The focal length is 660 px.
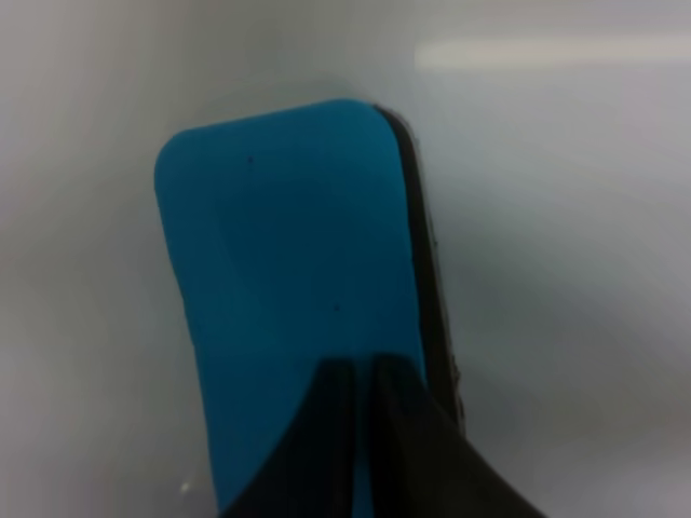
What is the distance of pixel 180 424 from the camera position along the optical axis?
0.14m

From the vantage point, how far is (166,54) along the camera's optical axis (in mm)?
128

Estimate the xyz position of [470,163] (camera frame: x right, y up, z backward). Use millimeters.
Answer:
(21, 17, -113)

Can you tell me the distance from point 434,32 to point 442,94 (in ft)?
0.03

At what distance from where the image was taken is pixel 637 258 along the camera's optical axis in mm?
107

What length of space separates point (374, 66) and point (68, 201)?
7.0 centimetres

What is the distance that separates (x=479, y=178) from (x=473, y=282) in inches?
0.71

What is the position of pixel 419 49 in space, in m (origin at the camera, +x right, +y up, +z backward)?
(0.012, 0.036, -0.113)

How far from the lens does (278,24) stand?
120 millimetres

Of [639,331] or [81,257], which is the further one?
[81,257]

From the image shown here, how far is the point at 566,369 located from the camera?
0.372 feet

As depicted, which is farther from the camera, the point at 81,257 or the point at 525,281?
the point at 81,257

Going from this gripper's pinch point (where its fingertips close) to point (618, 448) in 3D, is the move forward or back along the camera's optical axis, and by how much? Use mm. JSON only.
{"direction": "back", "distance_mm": 24}

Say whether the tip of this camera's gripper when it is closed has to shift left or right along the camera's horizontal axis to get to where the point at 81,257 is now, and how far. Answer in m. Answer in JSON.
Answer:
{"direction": "left", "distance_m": 0.058}

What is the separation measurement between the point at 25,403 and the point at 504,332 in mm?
106

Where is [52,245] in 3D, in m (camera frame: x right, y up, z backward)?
(-0.063, 0.003, -0.141)

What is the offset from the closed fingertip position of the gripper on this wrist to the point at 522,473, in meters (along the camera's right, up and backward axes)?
(0.028, -0.008, 0.003)

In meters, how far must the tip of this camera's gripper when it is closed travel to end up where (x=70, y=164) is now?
0.08

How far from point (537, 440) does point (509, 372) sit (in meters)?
0.01

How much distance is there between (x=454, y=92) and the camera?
11.3 cm

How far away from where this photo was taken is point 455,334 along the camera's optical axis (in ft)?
0.39

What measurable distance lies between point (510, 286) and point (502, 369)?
0.01 meters

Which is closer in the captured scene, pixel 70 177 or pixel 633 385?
pixel 633 385

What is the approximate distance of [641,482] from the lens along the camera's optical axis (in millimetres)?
90

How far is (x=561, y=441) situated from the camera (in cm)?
11.5
